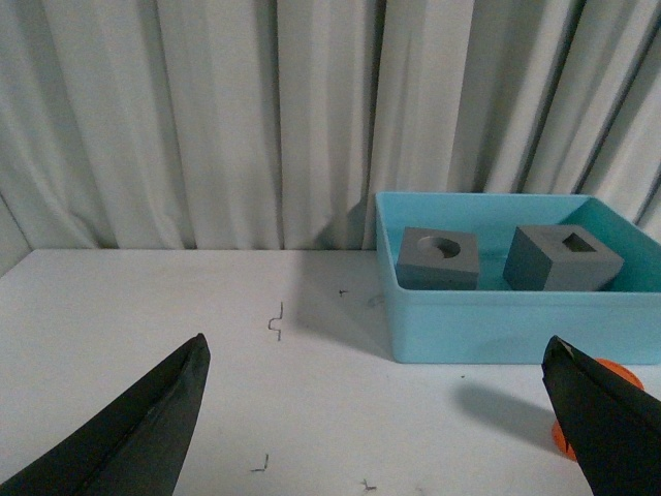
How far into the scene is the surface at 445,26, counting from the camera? about 46 centimetres
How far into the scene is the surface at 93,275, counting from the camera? about 58 centimetres
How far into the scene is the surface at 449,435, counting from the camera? about 37 centimetres
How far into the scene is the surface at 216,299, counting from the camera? about 54 centimetres
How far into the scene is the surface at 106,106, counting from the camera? about 51 centimetres
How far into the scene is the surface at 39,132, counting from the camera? about 54 centimetres
